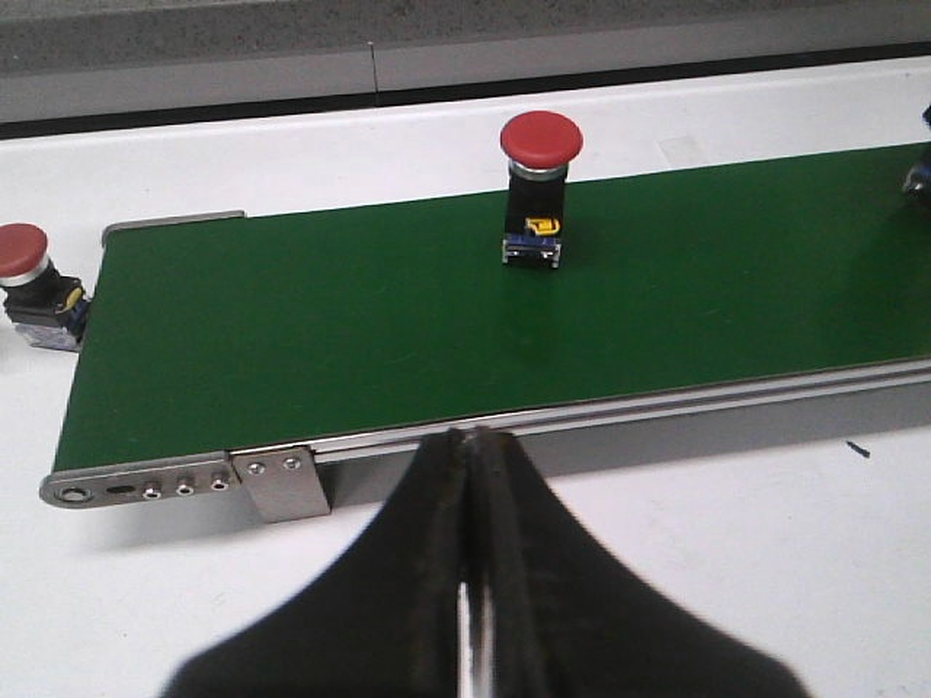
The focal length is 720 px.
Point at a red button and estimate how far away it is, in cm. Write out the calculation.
Location: (538, 138)
Edge pixels: (501, 139), (582, 139)
Size in pixels = 582 - 501 = 81 px
True size ≈ 3.7 cm
Distance from the camera = focal length · true size / size in pixels = 720 · 3.7 / 81 = 32.9 cm
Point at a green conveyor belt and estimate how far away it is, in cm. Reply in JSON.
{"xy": [240, 333], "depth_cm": 35.5}
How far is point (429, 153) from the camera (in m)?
0.547
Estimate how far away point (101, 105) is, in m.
0.557
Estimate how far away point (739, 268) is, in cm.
37.7
